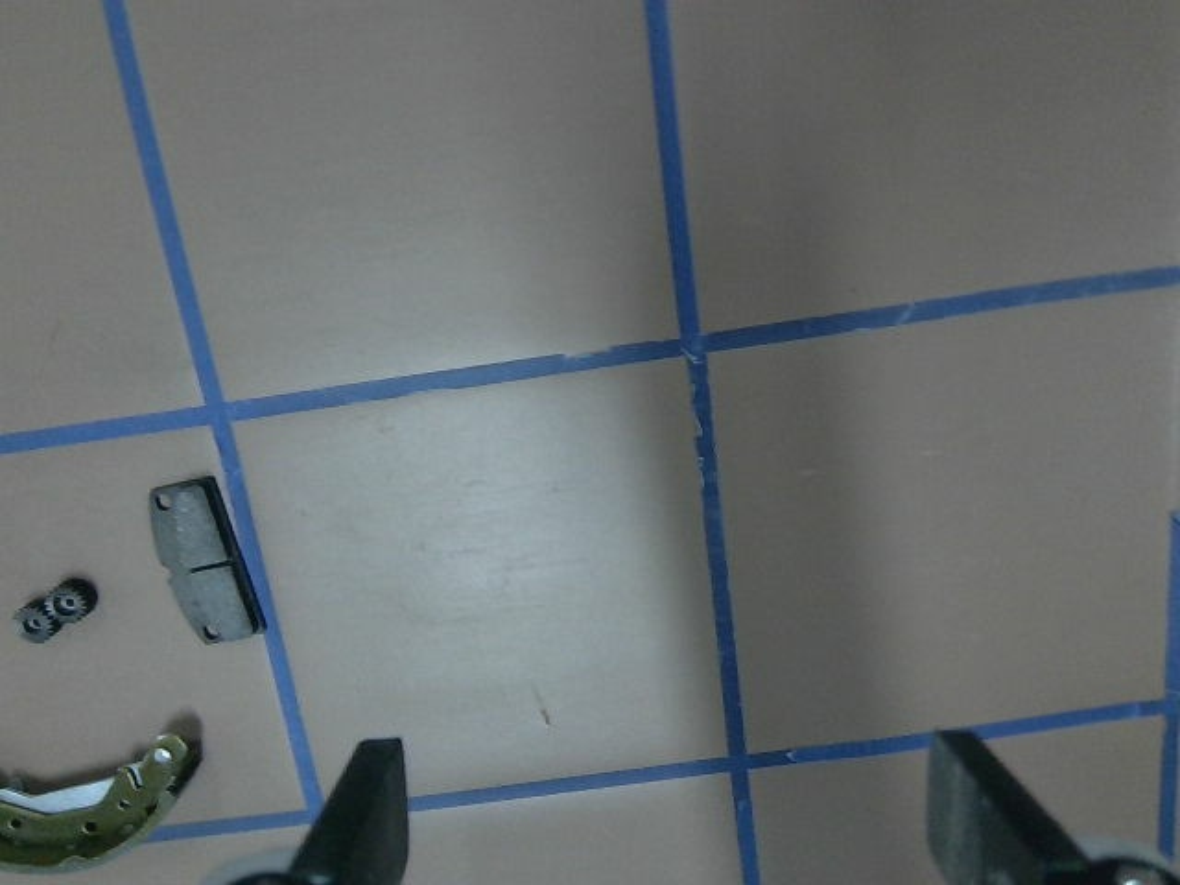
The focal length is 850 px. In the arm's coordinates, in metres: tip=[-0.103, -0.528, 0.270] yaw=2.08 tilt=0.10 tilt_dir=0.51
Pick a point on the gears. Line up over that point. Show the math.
Gears: at (54, 609)
Spot straight below the gripper: (622, 443)
Gap right in the picture ≈ -0.297 m
Gap up in the picture ≈ -0.080 m
Picture right, in the arm's axes = (cos(yaw), sin(yaw)) = (cos(2.08), sin(2.08)) = (-0.487, 0.873)
Picture up, in the arm's axes = (-sin(yaw), cos(yaw)) = (-0.873, -0.487)
Move = gap right × picture right + gap up × picture up = -0.297 × (-0.487, 0.873) + (-0.080) × (-0.873, -0.487) = (0.214, -0.220) m
Goal = tip + move = (-0.103, -0.528) + (0.214, -0.220) = (0.111, -0.748) m
Length of the move = √(0.214² + (-0.220)²) = 0.307 m
Lined up before the move (within 0.02 m)? 0.307 ≥ 0.02, so no
